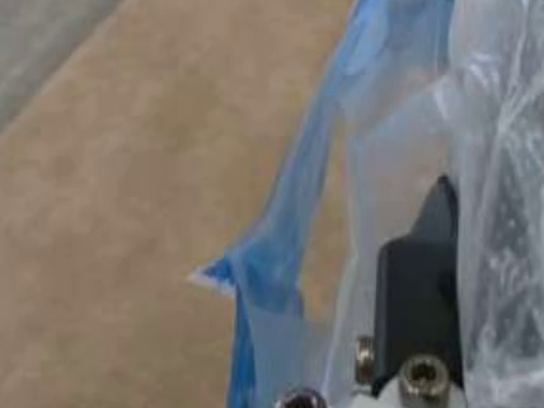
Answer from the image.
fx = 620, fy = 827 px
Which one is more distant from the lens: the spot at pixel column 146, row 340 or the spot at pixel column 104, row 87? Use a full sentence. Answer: Out of the spot at pixel column 146, row 340 and the spot at pixel column 104, row 87, the one further from the camera is the spot at pixel column 104, row 87.
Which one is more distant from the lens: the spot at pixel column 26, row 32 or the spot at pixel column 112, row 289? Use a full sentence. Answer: Out of the spot at pixel column 26, row 32 and the spot at pixel column 112, row 289, the one further from the camera is the spot at pixel column 26, row 32.
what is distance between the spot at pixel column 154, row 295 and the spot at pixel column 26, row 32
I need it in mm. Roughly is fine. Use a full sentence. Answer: The direct distance between the spot at pixel column 154, row 295 and the spot at pixel column 26, row 32 works out to 341 mm.
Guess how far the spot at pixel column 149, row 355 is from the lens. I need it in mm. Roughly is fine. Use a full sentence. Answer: The camera sees the spot at pixel column 149, row 355 at a depth of 540 mm.
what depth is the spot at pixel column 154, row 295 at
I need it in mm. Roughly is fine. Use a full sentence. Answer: The spot at pixel column 154, row 295 has a depth from the camera of 573 mm.
